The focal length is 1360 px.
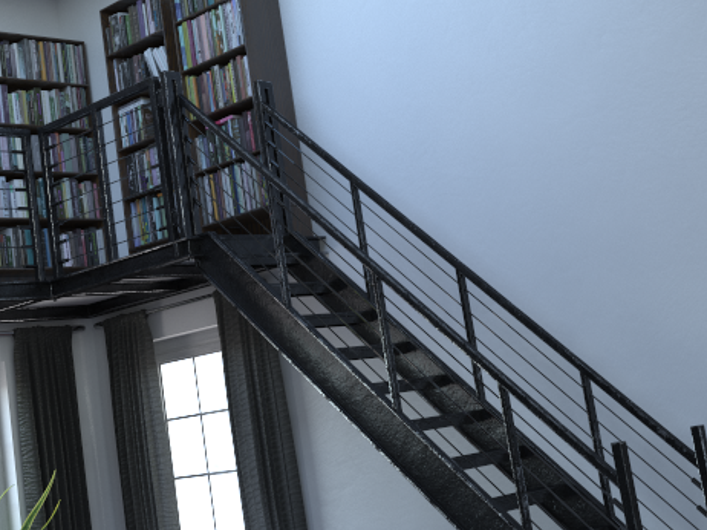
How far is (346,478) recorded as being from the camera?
7.02 m

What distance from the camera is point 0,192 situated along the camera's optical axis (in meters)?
7.83

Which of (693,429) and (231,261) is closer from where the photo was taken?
(693,429)

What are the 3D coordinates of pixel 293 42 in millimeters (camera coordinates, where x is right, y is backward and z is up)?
(-325, -7214, 1196)

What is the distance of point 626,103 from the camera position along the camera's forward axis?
5.85m

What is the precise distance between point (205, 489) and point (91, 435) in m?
0.85

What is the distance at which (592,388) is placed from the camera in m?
6.01

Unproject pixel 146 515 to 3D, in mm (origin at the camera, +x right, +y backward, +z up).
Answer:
(-1202, -7954, -1440)

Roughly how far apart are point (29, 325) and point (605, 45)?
3.99 m

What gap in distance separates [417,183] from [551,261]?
86cm

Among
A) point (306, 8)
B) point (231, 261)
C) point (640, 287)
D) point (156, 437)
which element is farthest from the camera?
point (156, 437)

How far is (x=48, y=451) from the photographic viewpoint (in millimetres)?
7951

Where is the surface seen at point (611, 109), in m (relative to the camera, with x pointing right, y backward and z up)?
(1.12, -5.90, 0.68)

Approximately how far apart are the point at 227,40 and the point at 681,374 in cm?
299

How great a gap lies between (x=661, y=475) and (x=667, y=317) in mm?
673

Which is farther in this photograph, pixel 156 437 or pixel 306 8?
pixel 156 437

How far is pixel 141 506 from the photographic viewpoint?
795 centimetres

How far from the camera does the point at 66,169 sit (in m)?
8.20

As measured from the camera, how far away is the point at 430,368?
6246 millimetres

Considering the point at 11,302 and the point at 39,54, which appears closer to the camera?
the point at 11,302

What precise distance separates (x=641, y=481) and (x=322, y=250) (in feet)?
7.37

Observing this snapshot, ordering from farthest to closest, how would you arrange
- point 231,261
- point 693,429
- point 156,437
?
point 156,437
point 231,261
point 693,429

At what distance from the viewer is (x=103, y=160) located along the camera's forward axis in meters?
6.87
